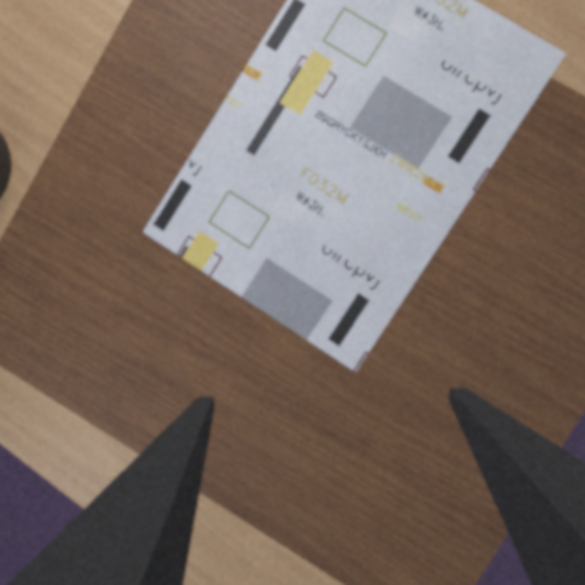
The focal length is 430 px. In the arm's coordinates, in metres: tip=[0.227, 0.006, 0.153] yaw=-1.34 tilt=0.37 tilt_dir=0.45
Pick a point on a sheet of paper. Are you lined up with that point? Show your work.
Sheet of paper: at (351, 143)
Where the gripper would land: (327, 319)
Gap right in the image ≈ 0.024 m
Gap up in the image ≈ 0.140 m
Image right, in the arm's axes = (cos(yaw), sin(yaw)) = (cos(-1.34), sin(-1.34)) = (0.229, -0.973)
Image up, in the arm's axes = (-sin(yaw), cos(yaw)) = (0.973, 0.229)
Move = gap right * image right + gap up * image up = 0.024 * (0.229, -0.973) + 0.140 * (0.973, 0.229) = (0.142, 0.009) m
New position = tip + move = (0.227, 0.006) + (0.142, 0.009) = (0.369, 0.015) m
Distance to move = sqrt(0.142^2 + 0.009^2) = 0.142 m
Lined up (within 0.02 m)? 0.142 >= 0.02, so no
